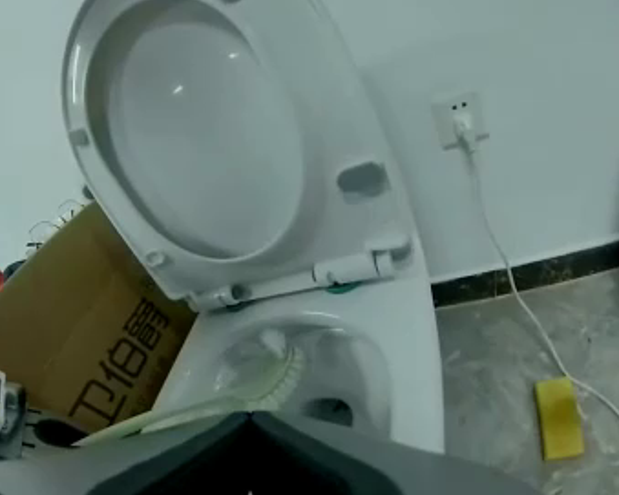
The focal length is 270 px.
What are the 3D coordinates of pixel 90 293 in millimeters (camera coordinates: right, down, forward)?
(-348, 69, 352)

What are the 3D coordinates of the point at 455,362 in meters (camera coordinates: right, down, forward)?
(0.331, 0.245, 0.566)

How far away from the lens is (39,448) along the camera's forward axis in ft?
0.430

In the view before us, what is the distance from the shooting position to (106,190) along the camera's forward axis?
0.304 metres

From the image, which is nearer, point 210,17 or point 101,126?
point 210,17

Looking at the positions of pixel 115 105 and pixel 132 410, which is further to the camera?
pixel 132 410

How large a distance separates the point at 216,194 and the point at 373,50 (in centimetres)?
33.2

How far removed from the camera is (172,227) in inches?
13.05

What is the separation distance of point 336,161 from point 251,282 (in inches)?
7.99

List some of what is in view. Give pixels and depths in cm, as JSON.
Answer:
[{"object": "bowl", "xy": [393, 342], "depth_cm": 25.4}]

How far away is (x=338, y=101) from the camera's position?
0.217 m

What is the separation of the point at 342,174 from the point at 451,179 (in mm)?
349

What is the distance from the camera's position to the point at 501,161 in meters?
0.459

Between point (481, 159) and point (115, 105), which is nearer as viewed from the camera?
point (115, 105)

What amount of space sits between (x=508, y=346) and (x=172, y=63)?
0.760 meters

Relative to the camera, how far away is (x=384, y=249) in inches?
10.81

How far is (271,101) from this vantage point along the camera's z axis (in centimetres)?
23.1

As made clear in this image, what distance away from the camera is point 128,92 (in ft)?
0.810
